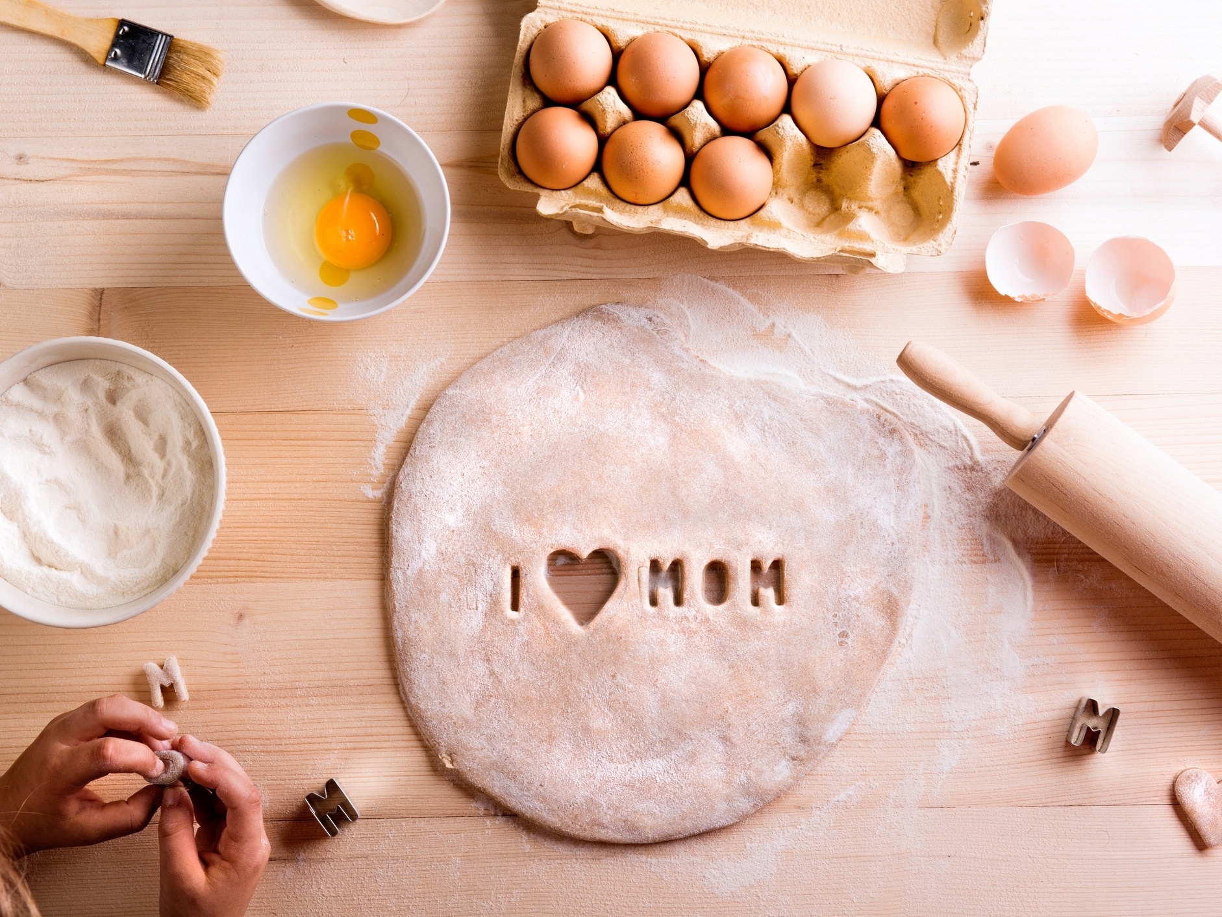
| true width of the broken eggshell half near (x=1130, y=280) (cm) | 4.9 |
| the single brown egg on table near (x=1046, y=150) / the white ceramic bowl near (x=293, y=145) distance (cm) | 38.6 |
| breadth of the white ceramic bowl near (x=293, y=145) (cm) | 11.1 |
